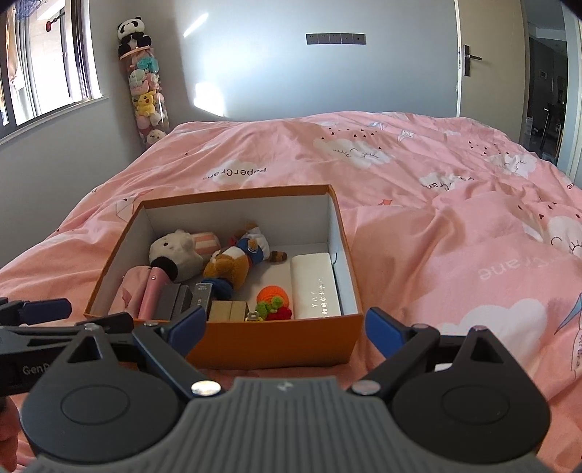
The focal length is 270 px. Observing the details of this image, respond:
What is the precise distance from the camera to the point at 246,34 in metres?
1.55

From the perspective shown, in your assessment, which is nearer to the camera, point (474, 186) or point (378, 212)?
point (378, 212)

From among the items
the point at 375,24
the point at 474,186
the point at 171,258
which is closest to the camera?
the point at 171,258

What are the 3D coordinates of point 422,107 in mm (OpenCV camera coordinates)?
(1030, -1057, 1710)

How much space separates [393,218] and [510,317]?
242mm

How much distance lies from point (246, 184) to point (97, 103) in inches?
65.53

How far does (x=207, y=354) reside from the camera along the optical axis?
270mm

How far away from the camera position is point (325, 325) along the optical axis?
0.23 metres

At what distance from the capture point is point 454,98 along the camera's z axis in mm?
1584

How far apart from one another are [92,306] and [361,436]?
0.32m

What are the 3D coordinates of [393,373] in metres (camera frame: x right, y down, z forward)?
(0.027, 0.033, 0.060)

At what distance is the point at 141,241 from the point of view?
1.244 ft

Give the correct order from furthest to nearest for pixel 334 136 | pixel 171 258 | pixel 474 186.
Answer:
pixel 334 136 → pixel 474 186 → pixel 171 258

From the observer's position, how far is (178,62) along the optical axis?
66.23 inches

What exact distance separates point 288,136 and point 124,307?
0.64 metres

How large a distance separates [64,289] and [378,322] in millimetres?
384

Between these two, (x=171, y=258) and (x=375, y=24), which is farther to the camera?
(x=375, y=24)

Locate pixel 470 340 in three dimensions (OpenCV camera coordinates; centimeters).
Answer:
(6.4, 3.3, 7.6)

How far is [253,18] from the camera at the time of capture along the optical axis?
1470 mm

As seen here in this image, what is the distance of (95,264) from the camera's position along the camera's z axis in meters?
0.36

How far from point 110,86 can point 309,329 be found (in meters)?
2.21

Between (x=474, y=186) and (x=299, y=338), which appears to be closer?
(x=299, y=338)

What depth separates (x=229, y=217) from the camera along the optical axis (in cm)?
40.8
